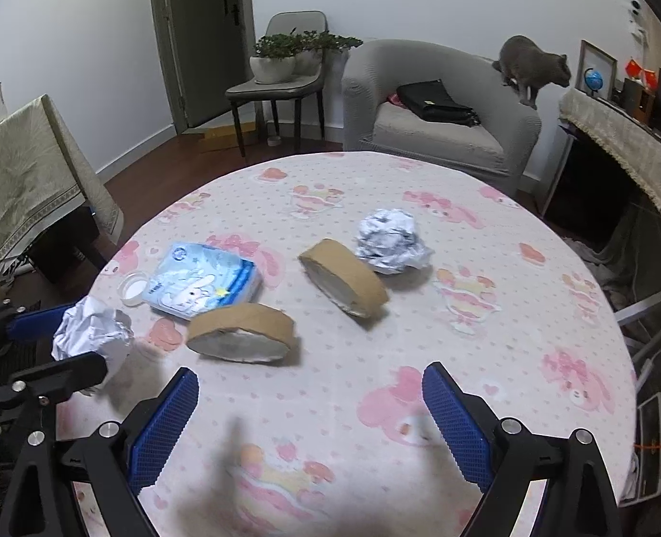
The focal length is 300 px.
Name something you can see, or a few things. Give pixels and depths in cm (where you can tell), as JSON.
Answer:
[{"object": "tabletop", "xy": [358, 191], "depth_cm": 29.1}, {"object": "armchair", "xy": [437, 138], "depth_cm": 86.8}, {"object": "grey cat", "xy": [532, 69]}, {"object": "blue tissue pack", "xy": [202, 282], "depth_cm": 18.7}, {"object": "small white lid", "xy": [134, 289], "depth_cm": 19.7}]

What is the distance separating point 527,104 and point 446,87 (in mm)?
473

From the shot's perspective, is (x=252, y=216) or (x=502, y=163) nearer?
(x=252, y=216)

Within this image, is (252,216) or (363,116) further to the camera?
(363,116)

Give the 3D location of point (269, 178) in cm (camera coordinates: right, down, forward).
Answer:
(-6.6, -10.0, 30.9)

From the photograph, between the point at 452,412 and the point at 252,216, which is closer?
the point at 452,412

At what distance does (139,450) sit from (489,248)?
0.898ft

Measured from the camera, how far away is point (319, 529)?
9.8cm

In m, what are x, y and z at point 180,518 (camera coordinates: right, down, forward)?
(-0.074, 0.126, 0.093)

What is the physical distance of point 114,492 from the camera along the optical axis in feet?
0.123

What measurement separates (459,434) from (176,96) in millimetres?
2569

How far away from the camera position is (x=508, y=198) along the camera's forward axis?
300 millimetres

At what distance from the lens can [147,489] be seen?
10.0 cm

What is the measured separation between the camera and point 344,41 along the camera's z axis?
1071 mm

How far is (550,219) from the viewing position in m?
1.175

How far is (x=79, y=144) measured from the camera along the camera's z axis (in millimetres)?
1212

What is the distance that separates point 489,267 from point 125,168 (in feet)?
7.354

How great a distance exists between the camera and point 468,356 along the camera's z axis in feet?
0.541
